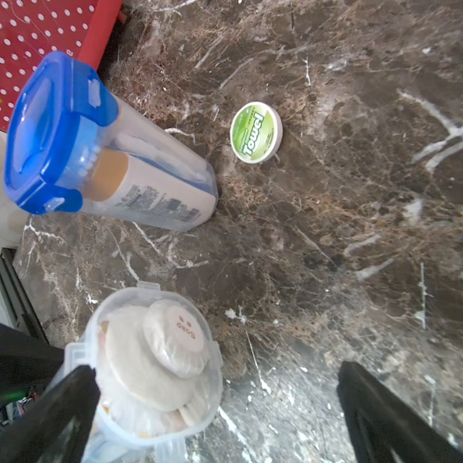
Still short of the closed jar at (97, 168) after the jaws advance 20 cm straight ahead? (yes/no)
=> no
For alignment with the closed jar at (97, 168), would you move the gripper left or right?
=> The answer is left.
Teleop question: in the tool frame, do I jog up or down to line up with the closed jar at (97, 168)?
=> You'd move up.
